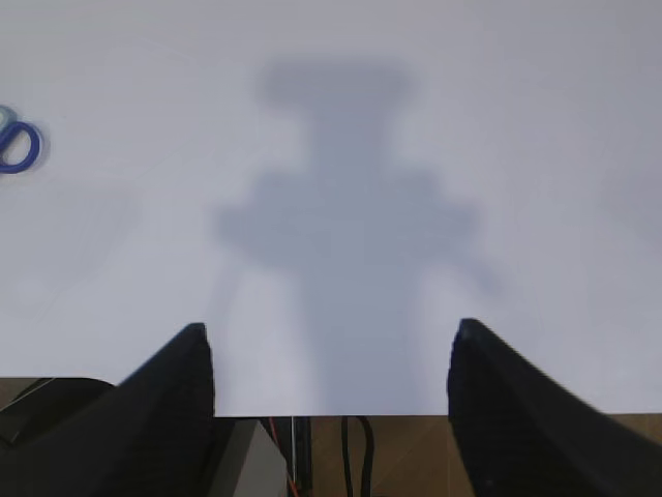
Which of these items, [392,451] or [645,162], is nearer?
[645,162]

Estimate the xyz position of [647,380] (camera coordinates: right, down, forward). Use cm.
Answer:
(20.1, 9.7, 32.8)

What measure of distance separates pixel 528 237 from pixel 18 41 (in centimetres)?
36.2

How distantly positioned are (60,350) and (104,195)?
10.2 centimetres

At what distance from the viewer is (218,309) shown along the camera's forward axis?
0.326m

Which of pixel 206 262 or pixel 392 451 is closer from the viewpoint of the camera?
pixel 206 262

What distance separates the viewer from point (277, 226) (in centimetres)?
33.2

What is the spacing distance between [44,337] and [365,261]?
208 millimetres

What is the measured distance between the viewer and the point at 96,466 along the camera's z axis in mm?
66

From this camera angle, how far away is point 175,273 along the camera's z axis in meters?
0.328

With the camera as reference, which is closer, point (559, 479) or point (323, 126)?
point (559, 479)

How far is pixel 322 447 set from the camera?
1179 mm

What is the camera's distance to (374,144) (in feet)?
1.109

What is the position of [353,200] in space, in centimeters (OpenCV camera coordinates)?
(1.3, -1.9, 33.4)

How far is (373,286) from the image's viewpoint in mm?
330

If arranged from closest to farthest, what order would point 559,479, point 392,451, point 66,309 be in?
point 559,479 → point 66,309 → point 392,451

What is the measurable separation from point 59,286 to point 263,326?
0.132 meters

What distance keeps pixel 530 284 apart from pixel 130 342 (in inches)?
10.19

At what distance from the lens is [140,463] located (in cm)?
7.8

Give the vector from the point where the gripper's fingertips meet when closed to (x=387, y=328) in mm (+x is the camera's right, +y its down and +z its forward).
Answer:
(36, 39, 206)

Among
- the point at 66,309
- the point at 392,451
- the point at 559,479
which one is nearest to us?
the point at 559,479

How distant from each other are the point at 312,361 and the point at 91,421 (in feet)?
0.834

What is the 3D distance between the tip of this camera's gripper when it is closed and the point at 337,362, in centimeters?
21.3

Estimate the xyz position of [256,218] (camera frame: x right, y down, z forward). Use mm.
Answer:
(-50, -6, 332)

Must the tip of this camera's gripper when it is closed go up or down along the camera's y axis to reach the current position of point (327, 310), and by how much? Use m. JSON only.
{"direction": "down", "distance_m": 0.027}

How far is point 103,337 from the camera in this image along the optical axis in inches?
12.73

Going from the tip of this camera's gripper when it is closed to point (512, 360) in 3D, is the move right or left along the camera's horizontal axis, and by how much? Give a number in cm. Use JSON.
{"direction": "right", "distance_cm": 3.5}
